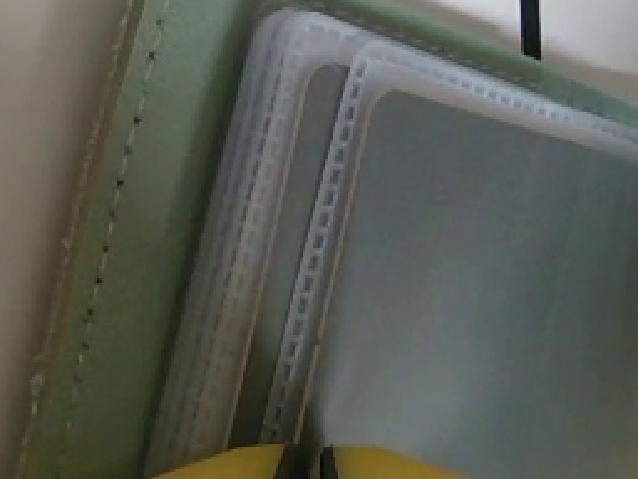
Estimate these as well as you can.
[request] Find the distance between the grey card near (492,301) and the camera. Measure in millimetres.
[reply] 108
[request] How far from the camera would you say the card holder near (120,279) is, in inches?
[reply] 3.5
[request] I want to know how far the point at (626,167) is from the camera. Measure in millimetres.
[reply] 123
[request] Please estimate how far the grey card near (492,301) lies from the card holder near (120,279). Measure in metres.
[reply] 0.042
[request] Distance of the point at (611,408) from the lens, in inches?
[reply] 5.1
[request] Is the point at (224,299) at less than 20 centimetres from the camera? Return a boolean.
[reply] true
